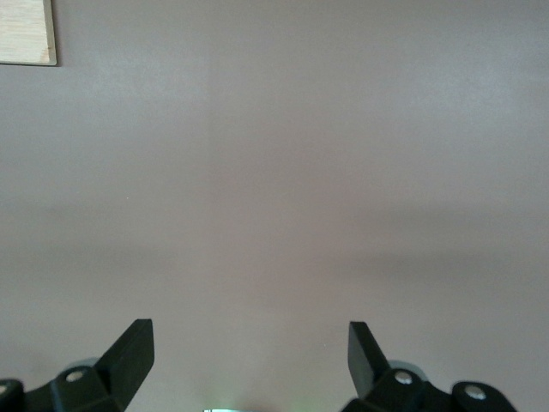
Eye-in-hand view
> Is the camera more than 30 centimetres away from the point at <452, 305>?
yes
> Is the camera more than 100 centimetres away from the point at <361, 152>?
no
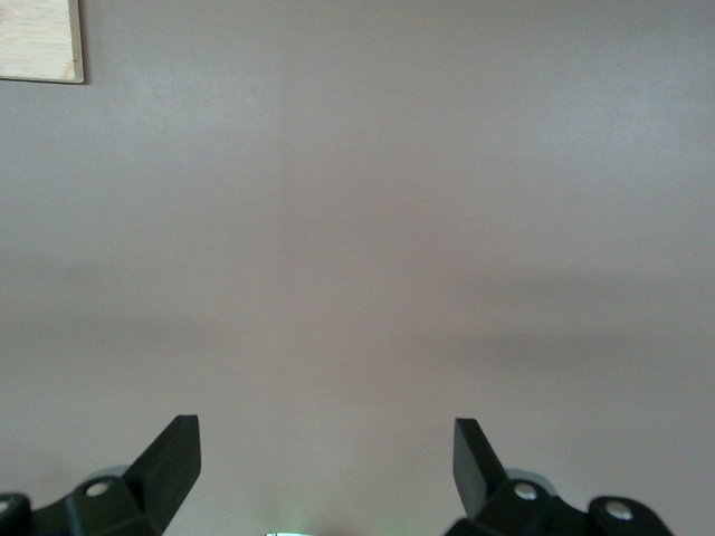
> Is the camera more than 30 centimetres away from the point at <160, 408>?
yes
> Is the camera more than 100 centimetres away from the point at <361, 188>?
no
